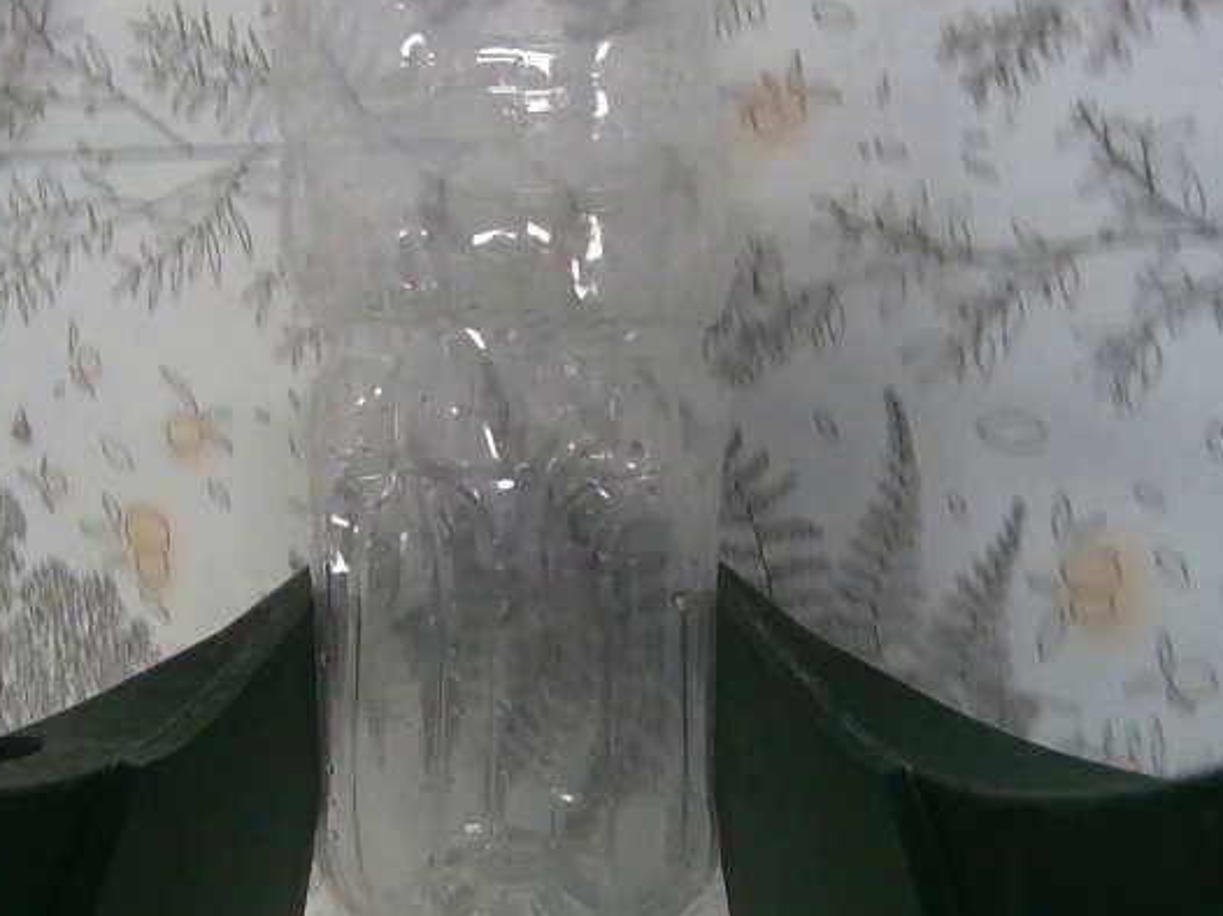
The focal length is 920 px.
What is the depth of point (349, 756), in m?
0.17
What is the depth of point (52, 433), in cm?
19.8
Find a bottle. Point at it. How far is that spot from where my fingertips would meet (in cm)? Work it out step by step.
Where the fingertips would meet: at (522, 586), depth: about 14.9 cm
Bottle: at (501, 208), depth: about 15.9 cm
Forward = object depth - fingertip depth = 15.9 - 14.9 = 1.0 cm
Right of the fingertips: about -0.4 cm
Down from the fingertips: about -6.4 cm
Total distance = sqrt(forward^2 + right^2 + down^2) = sqrt(1.0^2 + (-0.4)^2 + (-6.4)^2) = 6.5 cm
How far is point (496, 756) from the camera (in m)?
0.16
